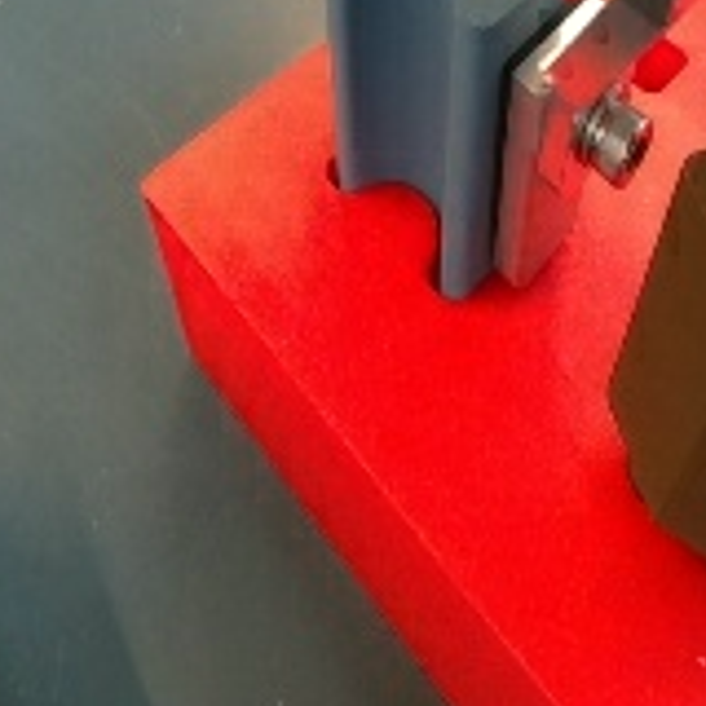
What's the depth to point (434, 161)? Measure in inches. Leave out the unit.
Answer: 5.5
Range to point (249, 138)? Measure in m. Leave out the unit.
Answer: 0.159
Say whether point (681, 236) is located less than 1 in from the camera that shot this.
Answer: no
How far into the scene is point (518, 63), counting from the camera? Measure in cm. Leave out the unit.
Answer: 10.7
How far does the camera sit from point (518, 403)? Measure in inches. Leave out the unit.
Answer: 4.9
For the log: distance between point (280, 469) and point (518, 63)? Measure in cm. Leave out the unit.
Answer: 10.0
